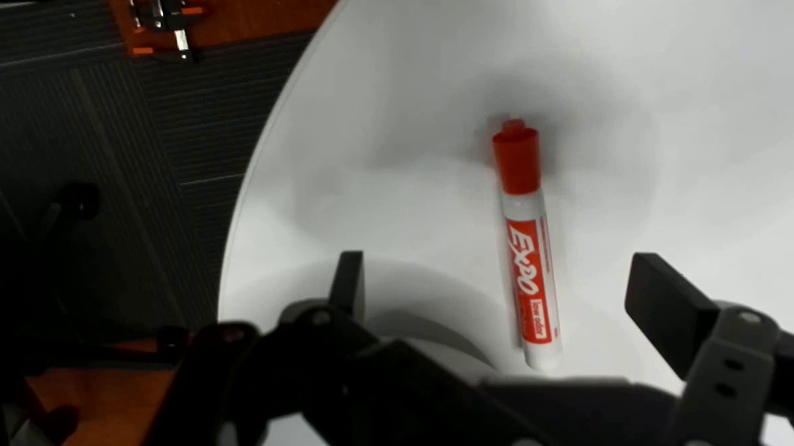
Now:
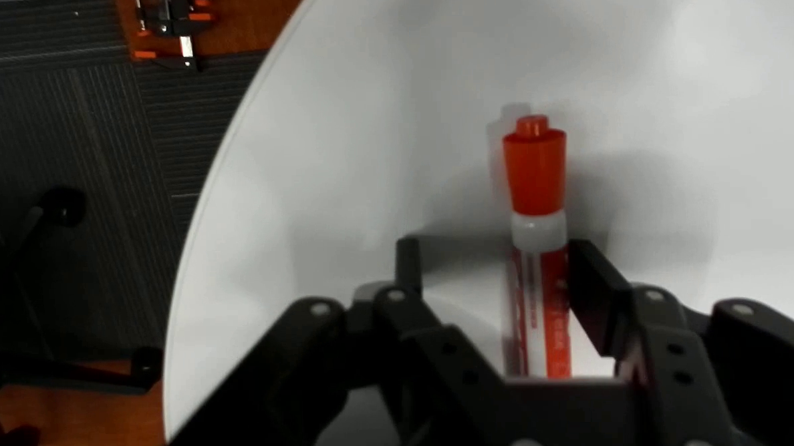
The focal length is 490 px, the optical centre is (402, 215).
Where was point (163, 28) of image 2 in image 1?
[157, 24]
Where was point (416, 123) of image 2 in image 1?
[392, 140]
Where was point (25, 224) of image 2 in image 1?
[46, 220]
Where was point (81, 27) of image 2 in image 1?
[78, 28]
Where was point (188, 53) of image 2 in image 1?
[184, 46]
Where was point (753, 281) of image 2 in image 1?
[664, 239]
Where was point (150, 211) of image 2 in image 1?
[161, 199]
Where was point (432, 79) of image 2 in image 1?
[401, 109]
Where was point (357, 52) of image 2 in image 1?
[344, 94]
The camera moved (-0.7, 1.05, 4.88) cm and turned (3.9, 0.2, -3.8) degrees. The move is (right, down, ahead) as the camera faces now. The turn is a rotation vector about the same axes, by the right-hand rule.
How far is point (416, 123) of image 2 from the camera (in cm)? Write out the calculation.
Same point in image 1: (392, 140)
Lens distortion: small
Without the rotation = (392, 140) rotated by (-3.9, -0.2, 3.8) degrees = (394, 173)
Shift in y = 173 - 123 = 50 px
Pixels from centre = 173 - 215 = -42 px
Depth = (focal length * move down - pixels from centre * move ahead) / shift = (490 * 1.05 - (-42) * 4.88) / 50 = (514.5 - (-204.96)) / 50 = 719.46 / 50 = 14.4 cm
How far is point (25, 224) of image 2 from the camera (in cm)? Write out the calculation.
Same point in image 1: (46, 220)
Lens distortion: small
Without the rotation = (46, 220) rotated by (-3.9, -0.2, 3.8) degrees = (42, 230)
Shift in x = 42 - 25 = 17 px
Pixels from centre = 42 - 402 = -360 px
Depth = (focal length * move right - pixels from centre * move ahead) / shift = (490 * (-0.7) - (-360) * 4.88) / 17 = (-343 - (-1756.8)) / 17 = 1413.8 / 17 = 83.2 cm
